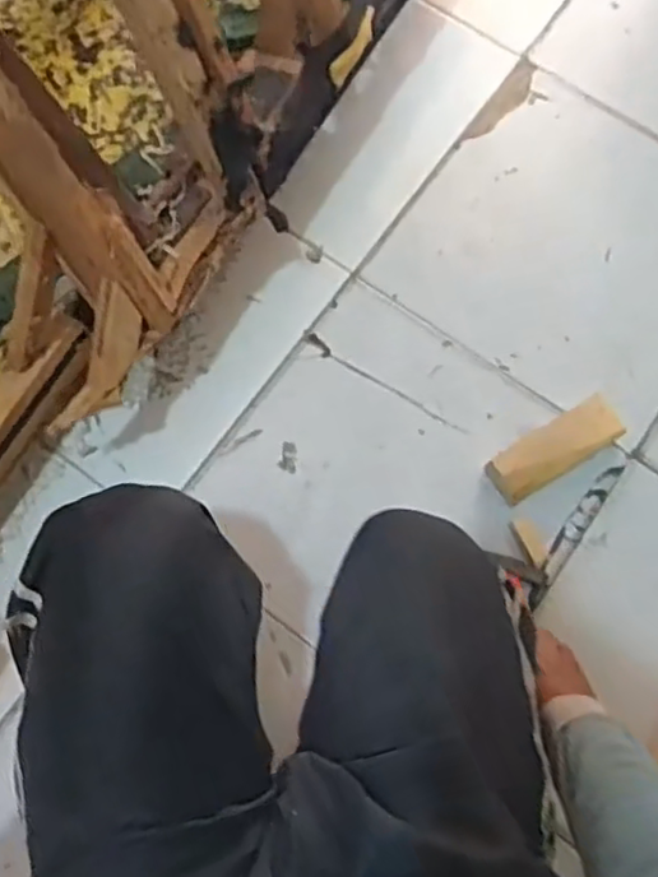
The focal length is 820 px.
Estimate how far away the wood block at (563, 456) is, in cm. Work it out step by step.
Opposite edges: (493, 485), (614, 412)
Real span ~ 16.4 cm
Apparent span = sqrt((614 - 493)**2 + (485 - 412)**2) = 141 px
Distance = focal length * real span / apparent span = 820 * 16.4 / 141 = 95.4 cm
